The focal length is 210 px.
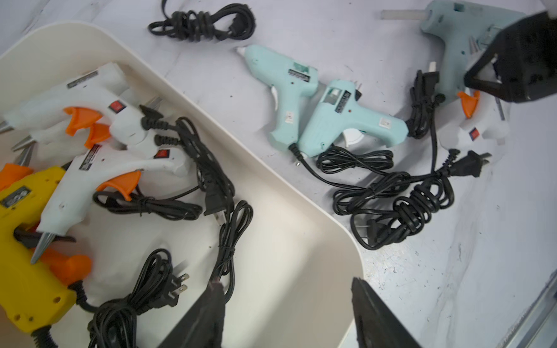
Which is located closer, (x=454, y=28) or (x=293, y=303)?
(x=293, y=303)

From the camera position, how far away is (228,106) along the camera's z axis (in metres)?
0.263

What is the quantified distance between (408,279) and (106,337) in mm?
306

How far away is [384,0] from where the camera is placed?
1.033 ft

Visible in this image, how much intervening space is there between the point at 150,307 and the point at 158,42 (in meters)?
0.282

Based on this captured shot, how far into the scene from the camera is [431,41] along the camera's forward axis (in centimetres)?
31.3

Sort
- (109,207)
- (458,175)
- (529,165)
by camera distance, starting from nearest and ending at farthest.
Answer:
(109,207), (458,175), (529,165)

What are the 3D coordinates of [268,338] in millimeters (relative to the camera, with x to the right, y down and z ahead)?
(-10, 162, 226)

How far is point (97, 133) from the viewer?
0.660 ft

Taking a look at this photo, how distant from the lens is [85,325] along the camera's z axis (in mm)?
212

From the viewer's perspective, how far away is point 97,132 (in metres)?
0.201

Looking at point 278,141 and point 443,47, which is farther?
point 443,47

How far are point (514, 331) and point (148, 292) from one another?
16.47 inches

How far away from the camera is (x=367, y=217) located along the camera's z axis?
0.835 feet

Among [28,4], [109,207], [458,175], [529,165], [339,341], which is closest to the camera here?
[339,341]

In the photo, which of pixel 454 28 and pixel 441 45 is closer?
pixel 454 28

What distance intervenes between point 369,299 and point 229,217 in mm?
166

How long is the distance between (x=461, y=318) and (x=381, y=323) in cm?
28.8

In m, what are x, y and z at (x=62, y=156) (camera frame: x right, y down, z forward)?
(-0.215, -0.017, 0.213)

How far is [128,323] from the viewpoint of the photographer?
0.623ft

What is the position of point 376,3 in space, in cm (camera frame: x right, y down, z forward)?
(14.9, -24.2, 31.3)

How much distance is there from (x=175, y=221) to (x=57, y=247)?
4.33 inches

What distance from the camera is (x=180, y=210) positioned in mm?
213
